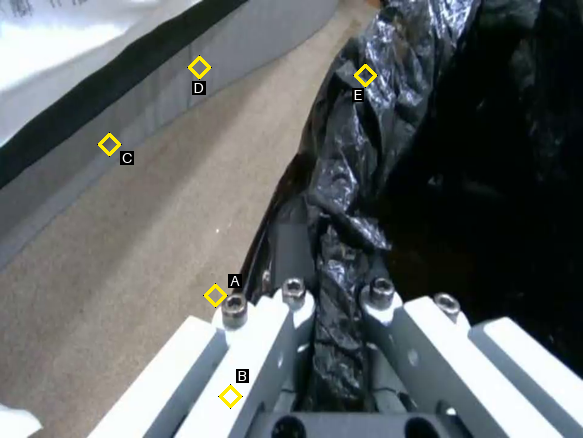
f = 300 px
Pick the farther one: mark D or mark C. mark D
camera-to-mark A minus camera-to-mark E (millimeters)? around 393mm
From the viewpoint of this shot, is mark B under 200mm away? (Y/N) Y
